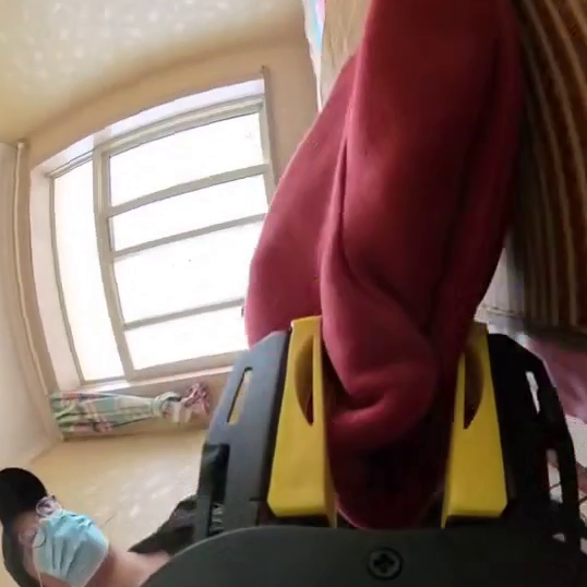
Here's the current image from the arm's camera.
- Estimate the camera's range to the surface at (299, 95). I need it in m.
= 1.53
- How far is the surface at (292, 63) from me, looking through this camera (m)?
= 1.49
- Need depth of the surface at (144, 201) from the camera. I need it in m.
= 1.93
